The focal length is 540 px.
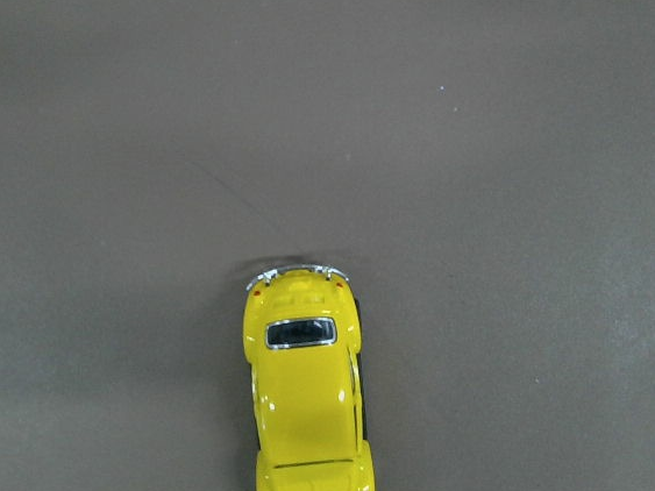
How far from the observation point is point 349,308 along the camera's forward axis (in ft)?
0.695

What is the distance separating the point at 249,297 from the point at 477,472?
12.6 cm

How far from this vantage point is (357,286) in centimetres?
22.8

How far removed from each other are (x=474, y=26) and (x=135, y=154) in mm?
148

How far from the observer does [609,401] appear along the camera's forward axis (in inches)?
9.29

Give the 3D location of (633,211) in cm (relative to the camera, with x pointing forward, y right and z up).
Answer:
(23.0, 12.9, 1.4)

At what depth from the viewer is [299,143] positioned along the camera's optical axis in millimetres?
223

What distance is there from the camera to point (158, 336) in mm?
226

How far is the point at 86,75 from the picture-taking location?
8.56 inches

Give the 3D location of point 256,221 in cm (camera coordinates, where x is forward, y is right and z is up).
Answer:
(22.5, -3.0, 1.0)

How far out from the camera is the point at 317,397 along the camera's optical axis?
7.80 inches

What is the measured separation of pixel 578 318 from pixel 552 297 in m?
0.015

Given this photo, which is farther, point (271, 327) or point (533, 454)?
point (533, 454)

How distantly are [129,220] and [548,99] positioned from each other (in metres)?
0.180

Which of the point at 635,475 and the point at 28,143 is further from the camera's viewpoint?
the point at 635,475

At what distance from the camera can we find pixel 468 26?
0.222 meters

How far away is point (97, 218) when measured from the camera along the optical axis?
0.222 meters

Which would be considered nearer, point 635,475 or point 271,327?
point 271,327

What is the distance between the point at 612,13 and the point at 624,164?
62mm

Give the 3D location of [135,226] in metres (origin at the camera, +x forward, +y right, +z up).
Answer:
(0.222, -0.080, 0.008)

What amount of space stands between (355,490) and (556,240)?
0.433 ft
